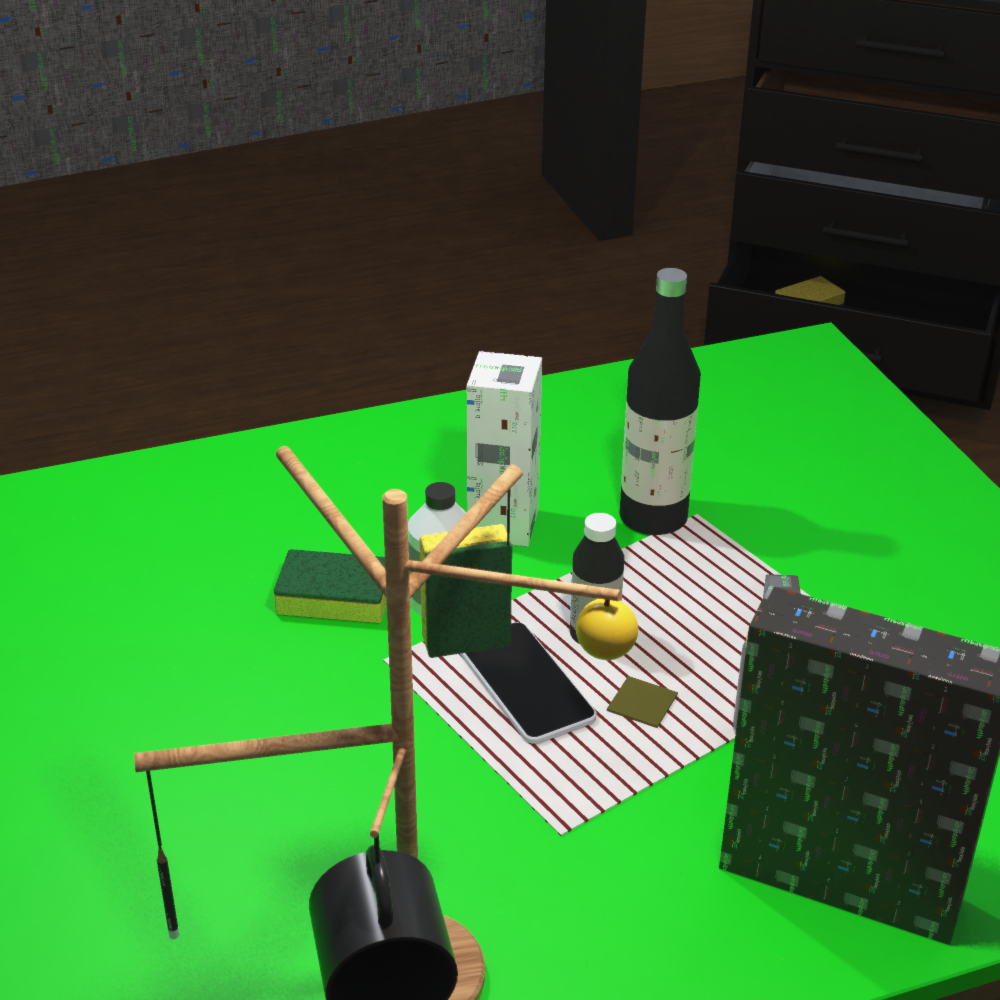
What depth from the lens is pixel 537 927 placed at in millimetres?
1416

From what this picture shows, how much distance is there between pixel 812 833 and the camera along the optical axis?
1399 millimetres

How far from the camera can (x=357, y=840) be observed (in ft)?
4.898

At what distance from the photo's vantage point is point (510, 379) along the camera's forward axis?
1.736 meters

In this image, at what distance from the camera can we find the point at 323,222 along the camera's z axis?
3.847 meters

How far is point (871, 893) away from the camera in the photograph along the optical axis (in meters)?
1.408

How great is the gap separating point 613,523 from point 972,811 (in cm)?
46.7

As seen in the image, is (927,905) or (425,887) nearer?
(425,887)

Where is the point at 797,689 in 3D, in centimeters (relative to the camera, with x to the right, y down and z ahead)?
(23.3, 14.8, 132.0)

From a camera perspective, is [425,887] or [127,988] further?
[127,988]

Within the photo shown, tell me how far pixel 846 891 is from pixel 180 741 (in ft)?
2.050

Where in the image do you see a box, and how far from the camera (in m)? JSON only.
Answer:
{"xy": [862, 761], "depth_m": 1.333}

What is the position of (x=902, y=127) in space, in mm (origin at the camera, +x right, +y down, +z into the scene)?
(687, -636, 2884)

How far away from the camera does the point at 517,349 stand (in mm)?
3403

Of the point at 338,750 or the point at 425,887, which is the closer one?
the point at 425,887

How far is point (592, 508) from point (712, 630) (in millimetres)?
240

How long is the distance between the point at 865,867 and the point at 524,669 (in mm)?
408

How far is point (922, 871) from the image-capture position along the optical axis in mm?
1371

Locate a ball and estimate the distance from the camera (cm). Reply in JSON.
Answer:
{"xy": [607, 629], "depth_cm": 106.0}
